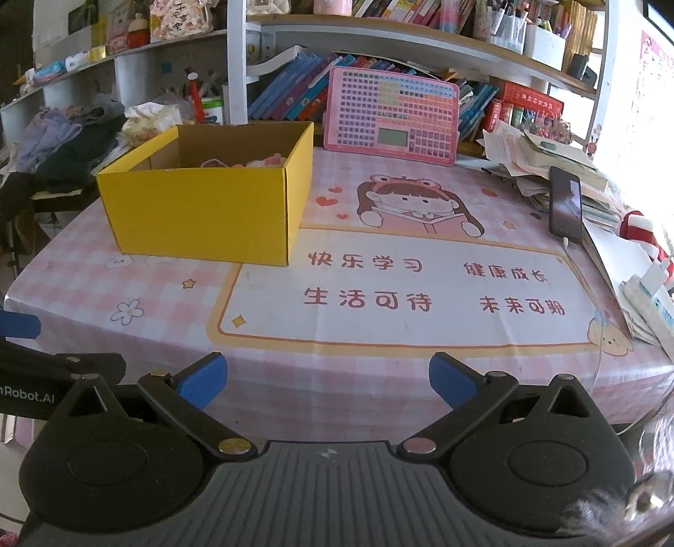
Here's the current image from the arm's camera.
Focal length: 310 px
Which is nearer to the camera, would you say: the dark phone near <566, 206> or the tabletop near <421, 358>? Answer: Pretty sure it's the tabletop.
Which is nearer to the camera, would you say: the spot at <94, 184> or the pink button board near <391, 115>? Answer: Pretty sure it's the spot at <94, 184>.
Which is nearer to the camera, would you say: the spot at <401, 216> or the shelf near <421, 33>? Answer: Pretty sure it's the spot at <401, 216>.
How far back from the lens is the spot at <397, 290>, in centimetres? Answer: 33.9cm from the camera.
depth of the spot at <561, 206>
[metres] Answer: Roughly 0.460m.
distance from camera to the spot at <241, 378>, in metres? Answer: Approximately 0.271m.
